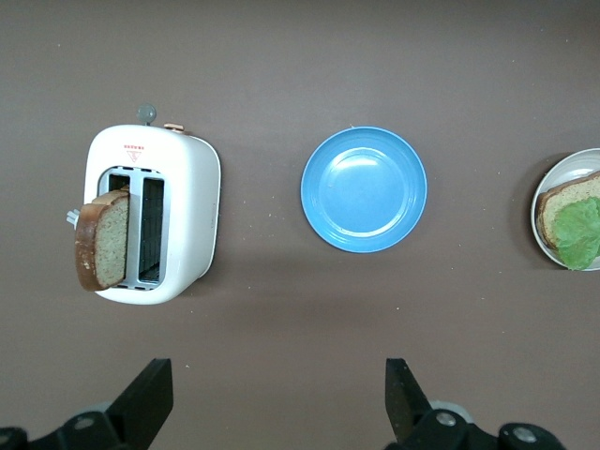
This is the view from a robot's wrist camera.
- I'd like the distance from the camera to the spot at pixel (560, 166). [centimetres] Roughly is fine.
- 57 cm from the camera.
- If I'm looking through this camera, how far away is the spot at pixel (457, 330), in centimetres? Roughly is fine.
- Depth: 63 cm.
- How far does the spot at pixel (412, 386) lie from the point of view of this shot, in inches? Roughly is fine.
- I'd estimate 5 in.
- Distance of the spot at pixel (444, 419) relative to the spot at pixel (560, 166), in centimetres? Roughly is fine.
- They're about 62 cm apart.
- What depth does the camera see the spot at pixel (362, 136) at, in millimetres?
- Roughly 566 mm from the viewpoint.
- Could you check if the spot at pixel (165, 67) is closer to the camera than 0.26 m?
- No.
